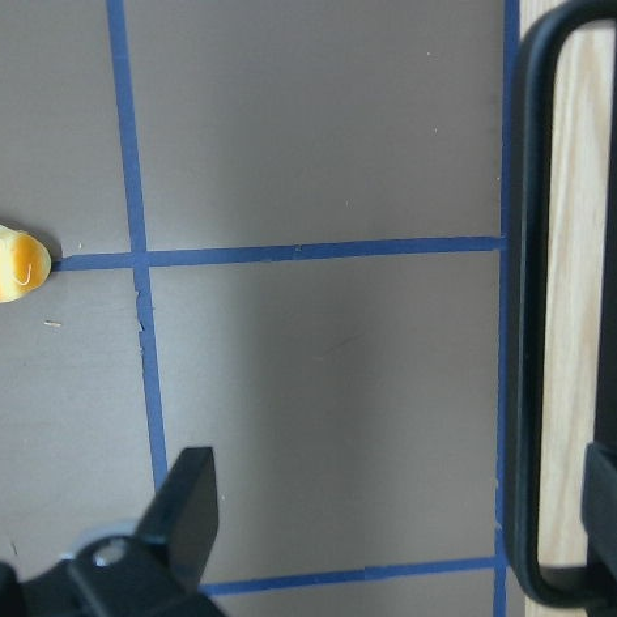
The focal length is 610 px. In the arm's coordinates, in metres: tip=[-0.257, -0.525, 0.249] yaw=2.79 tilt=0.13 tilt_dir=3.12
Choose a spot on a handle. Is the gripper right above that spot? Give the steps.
Handle: at (527, 328)
Where the gripper would land: (335, 309)
Gap right in the picture: about 0.033 m
Gap up in the picture: about 0.035 m, ignoring height (the point only appears below the landing spot because of the viewpoint)
Picture right, in the arm's axes = (cos(yaw), sin(yaw)) = (cos(2.79), sin(2.79)) = (-0.939, 0.344)
Picture up, in the arm's axes = (-sin(yaw), cos(yaw)) = (-0.344, -0.939)
Move = gap right * picture right + gap up * picture up = 0.033 * (-0.939, 0.344) + 0.035 * (-0.344, -0.939) = (-0.043, -0.022) m
New position = tip + move = (-0.257, -0.525) + (-0.043, -0.022) = (-0.300, -0.547) m
Distance to move = sqrt((-0.043)^2 + (-0.022)^2) = 0.048 m
Lined up (within 0.02 m)? 0.048 >= 0.02, so no
